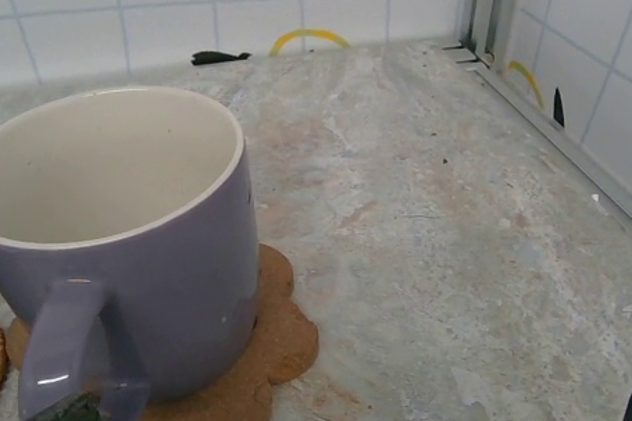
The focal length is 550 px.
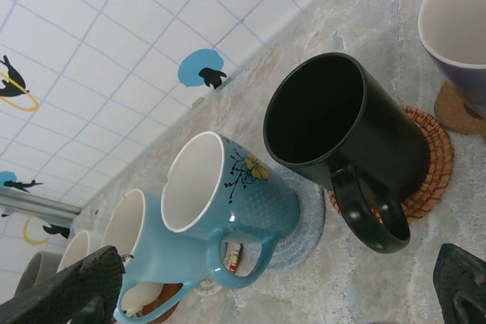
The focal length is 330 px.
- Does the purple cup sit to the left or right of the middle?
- Right.
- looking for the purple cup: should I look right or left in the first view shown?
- Left.
